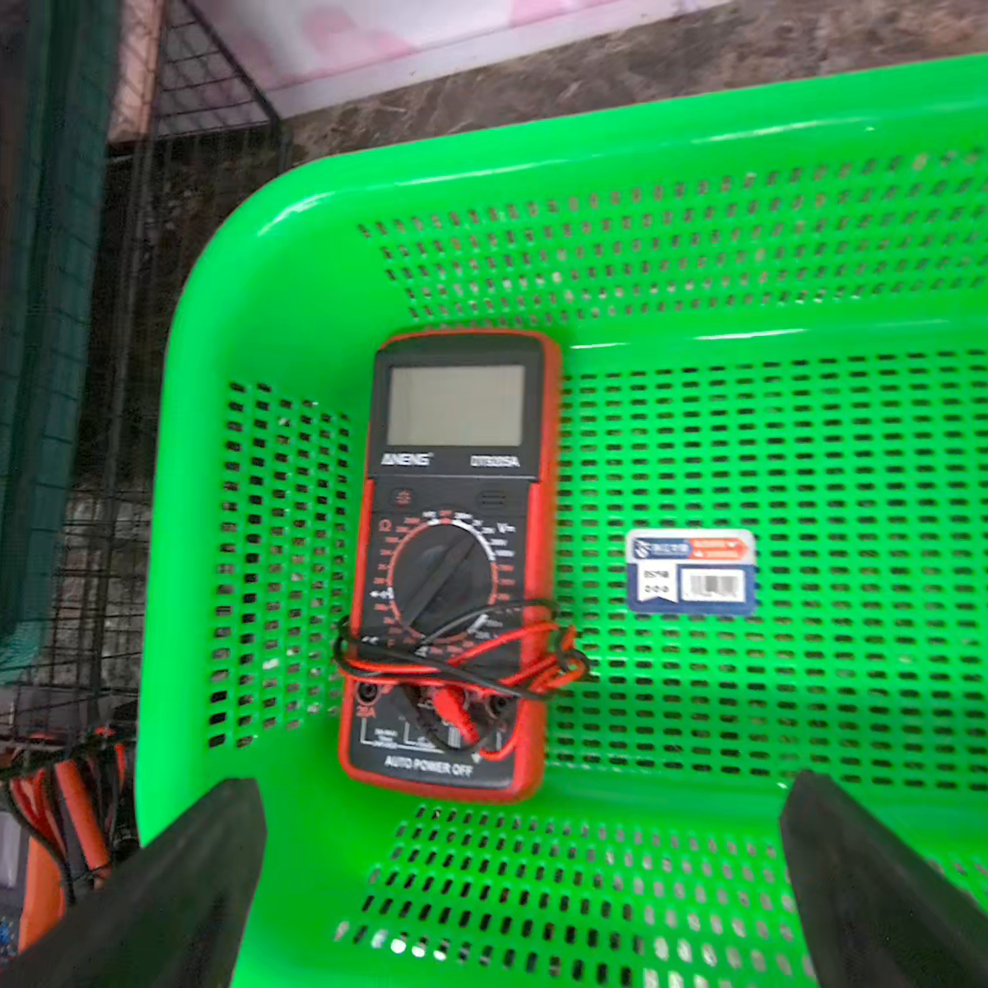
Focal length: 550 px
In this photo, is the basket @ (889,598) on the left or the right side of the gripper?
right
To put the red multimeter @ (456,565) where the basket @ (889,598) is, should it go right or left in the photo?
right
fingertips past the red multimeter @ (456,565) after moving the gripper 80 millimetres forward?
no
